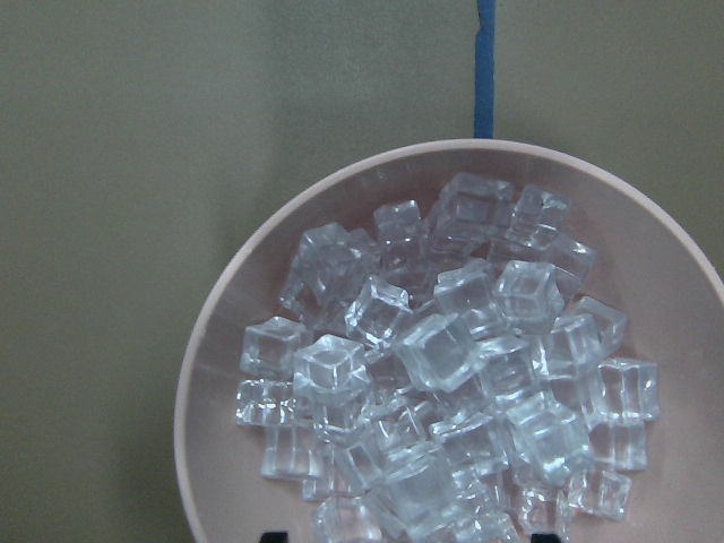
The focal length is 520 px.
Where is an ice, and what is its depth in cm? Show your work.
Location: (273, 339)
Endpoints: (269, 378), (281, 317)
Size in pixels = √((281 - 269)² + (378 - 317)²) = 62 px
Real size ≈ 2.6 cm
Depth = focal length × real size / size in pixels = 520 × 2.6 / 62 = 21.8 cm
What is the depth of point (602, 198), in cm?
18.8
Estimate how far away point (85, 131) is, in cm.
27.1
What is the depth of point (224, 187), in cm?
27.3
